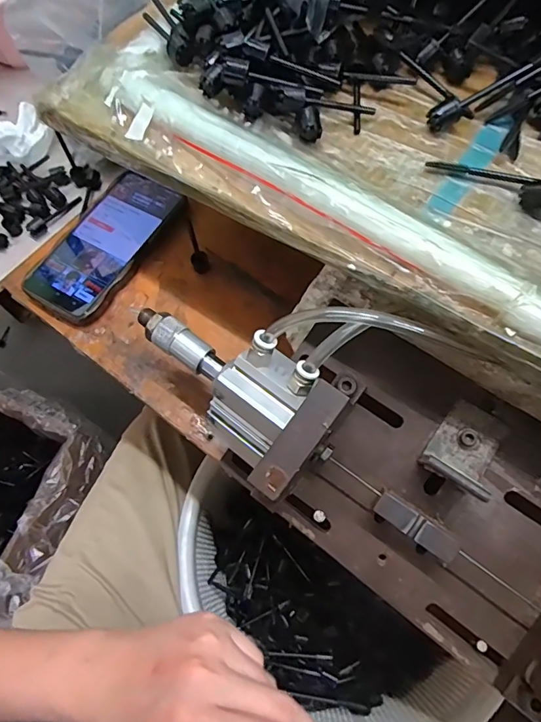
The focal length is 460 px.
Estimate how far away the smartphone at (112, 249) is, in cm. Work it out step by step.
Edge pixels: (156, 182), (49, 310)
Physical size across the line of sight ~ 15.8 cm
Size in pixels = sqrt((156 - 49)**2 + (310 - 182)**2) = 167 px
Distance from the camera = focal length * physical size / size in pixels = 460 * 15.8 / 167 = 43.5 cm
